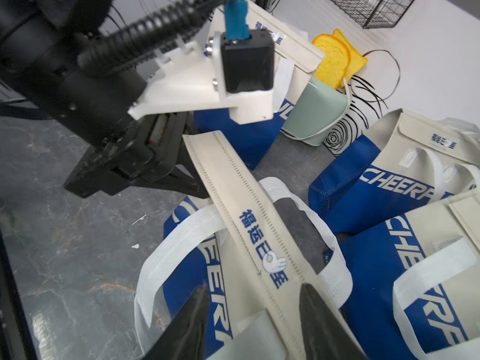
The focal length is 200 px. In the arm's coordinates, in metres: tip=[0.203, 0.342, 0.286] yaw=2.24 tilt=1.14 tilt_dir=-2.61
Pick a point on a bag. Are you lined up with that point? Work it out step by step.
Bag: at (381, 180)
Spot straight below the gripper: (204, 329)
Gap right in the picture ≈ 0.251 m
Gap up in the picture ≈ 0.189 m
Picture right, in the arm's axes = (cos(yaw), sin(yaw)) = (cos(2.24), sin(2.24)) = (-0.620, 0.784)
Picture up, in the arm's axes = (-sin(yaw), cos(yaw)) = (-0.784, -0.620)
Move = gap right × picture right + gap up × picture up = 0.251 × (-0.620, 0.784) + 0.189 × (-0.784, -0.620) = (-0.304, 0.080) m
Goal = tip + move = (0.203, 0.342) + (-0.304, 0.080) = (-0.101, 0.422) m
Length of the move = √((-0.304)² + 0.080²) = 0.314 m
Lined up (within 0.02 m)? 0.314 ≥ 0.02, so no
